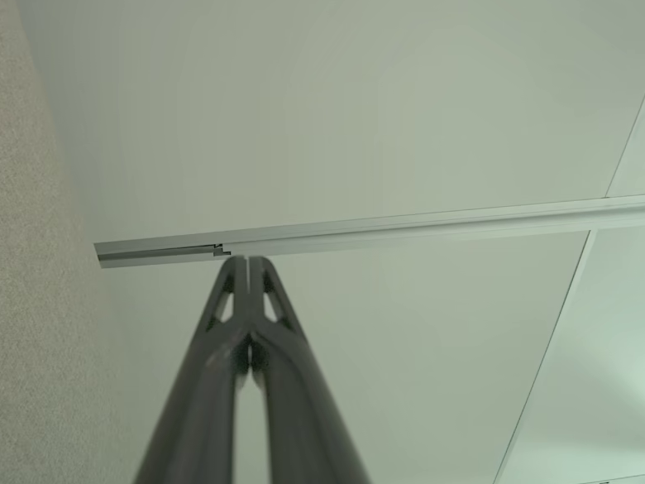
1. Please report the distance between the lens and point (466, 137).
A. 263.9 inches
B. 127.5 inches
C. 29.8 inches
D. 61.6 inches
C
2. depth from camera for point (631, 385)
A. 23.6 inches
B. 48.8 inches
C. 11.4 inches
B
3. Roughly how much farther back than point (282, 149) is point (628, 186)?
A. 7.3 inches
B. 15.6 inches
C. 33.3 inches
A
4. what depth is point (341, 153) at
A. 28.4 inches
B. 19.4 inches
A
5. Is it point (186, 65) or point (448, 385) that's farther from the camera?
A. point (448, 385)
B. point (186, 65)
A
